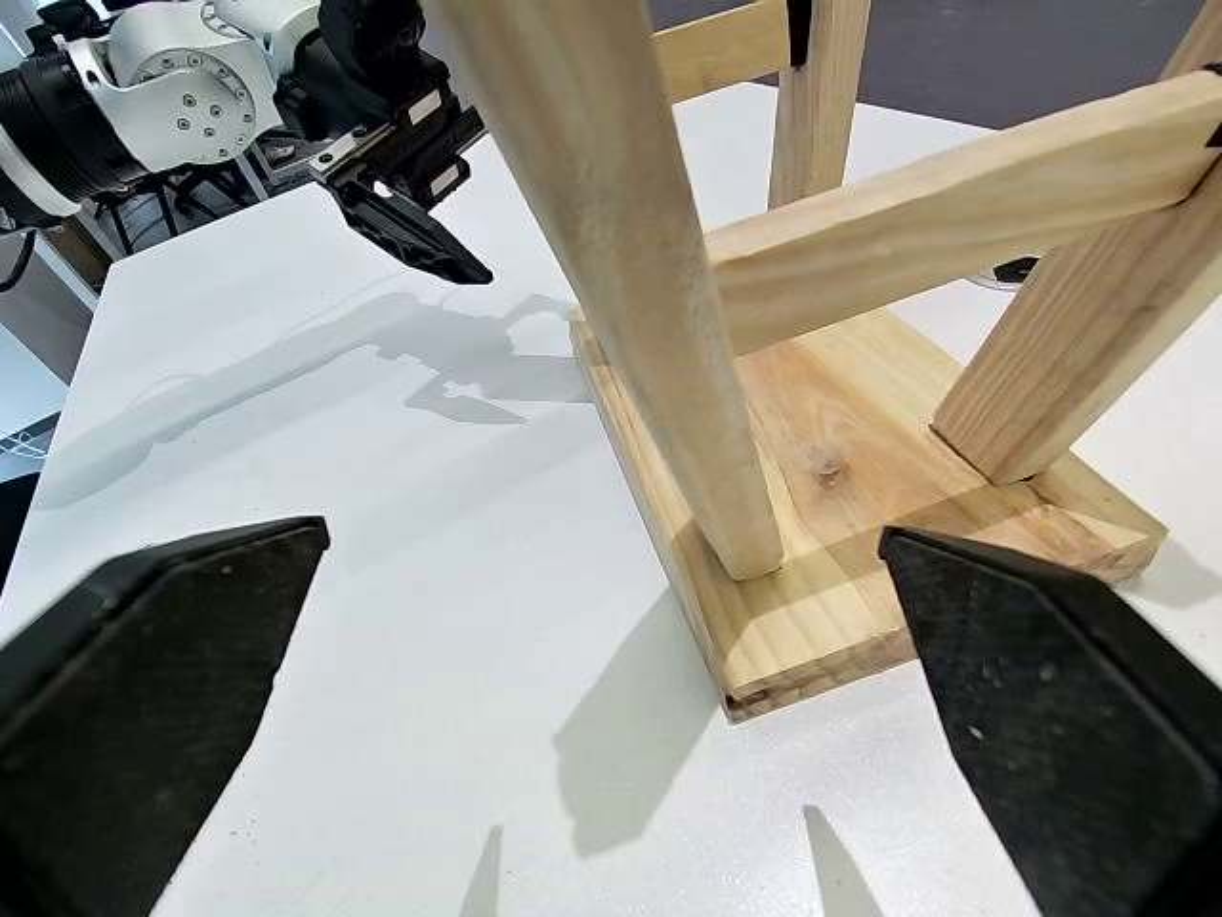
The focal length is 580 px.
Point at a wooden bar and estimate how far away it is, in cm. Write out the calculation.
Pixel: (816, 100)
Opposite edges: (780, 98), (852, 108)
Apparent size = sqrt((852 - 780)**2 + (108 - 98)**2) = 73 px
Physical size ~ 3.1 cm
Distance from the camera = focal length * physical size / apparent size = 580 * 3.1 / 73 = 24.6 cm
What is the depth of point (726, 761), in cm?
17.1
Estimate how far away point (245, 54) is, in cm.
28.1
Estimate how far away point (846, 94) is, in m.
0.244
